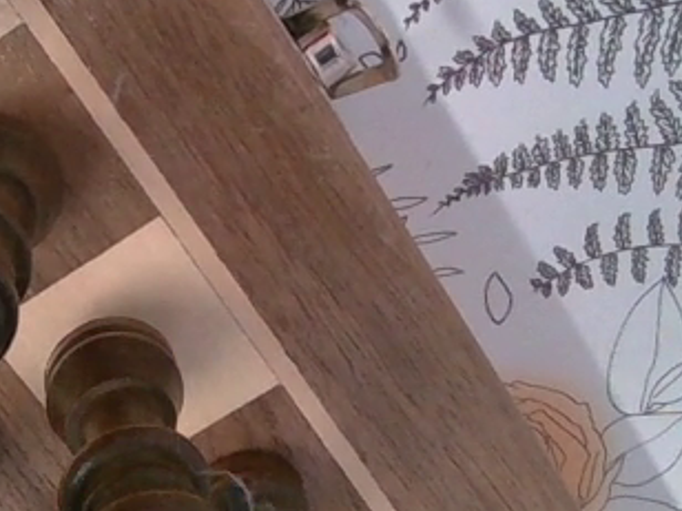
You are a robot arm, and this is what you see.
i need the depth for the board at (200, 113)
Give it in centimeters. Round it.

12 centimeters.

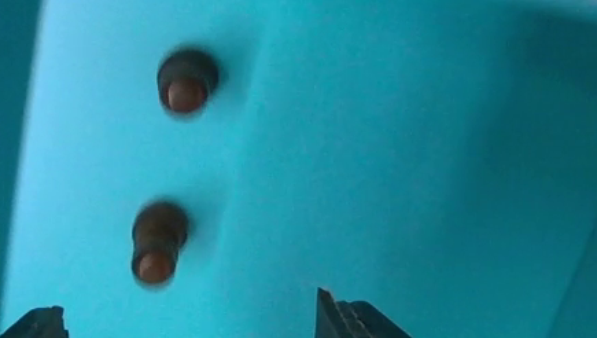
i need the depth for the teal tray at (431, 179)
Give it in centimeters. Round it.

17 centimeters.

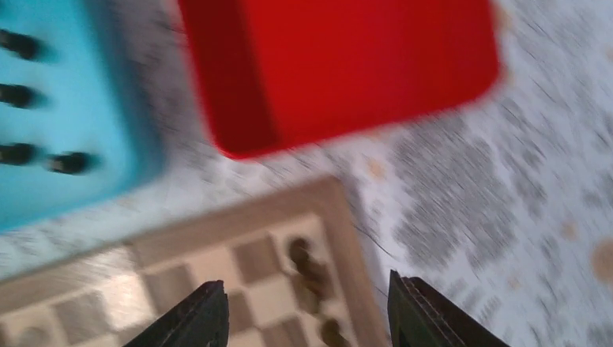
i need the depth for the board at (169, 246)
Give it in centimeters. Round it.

22 centimeters.

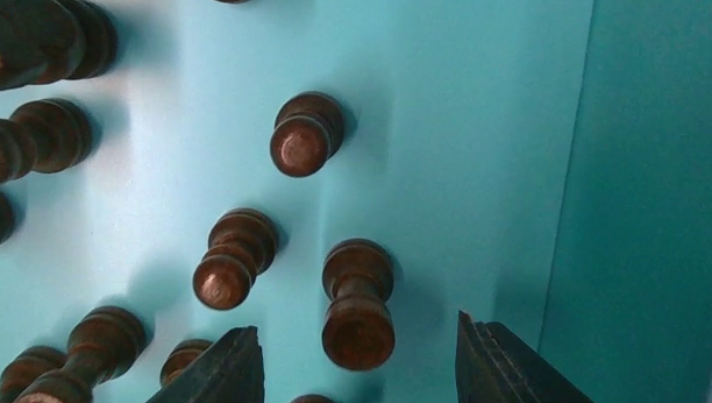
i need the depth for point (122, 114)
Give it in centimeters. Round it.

11 centimeters.

